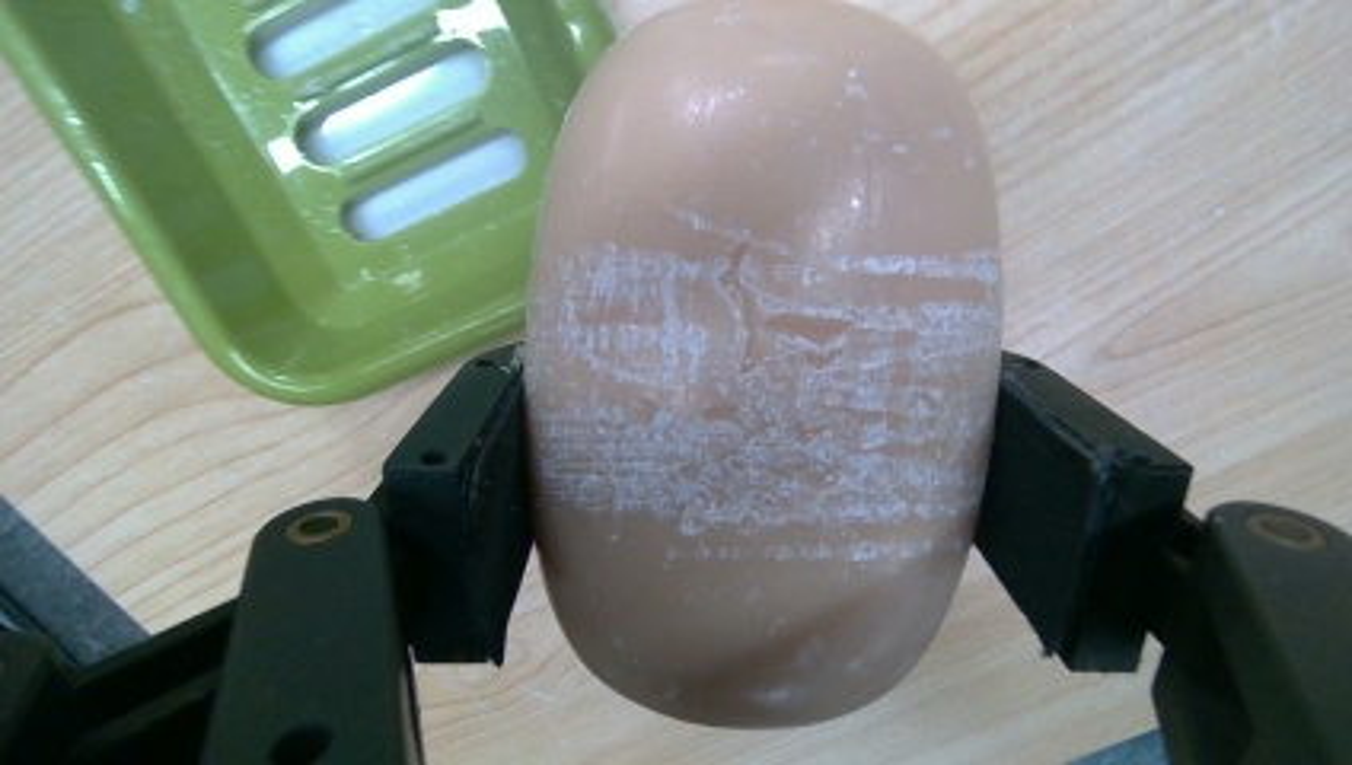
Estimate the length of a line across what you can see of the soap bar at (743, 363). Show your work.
True span: about 4.9 cm
Edges: (527, 363), (996, 363)
Span in pixels = 996 - 527 = 469 px
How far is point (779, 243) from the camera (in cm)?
6.4
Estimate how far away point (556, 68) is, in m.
0.139
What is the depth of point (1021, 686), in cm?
20.5
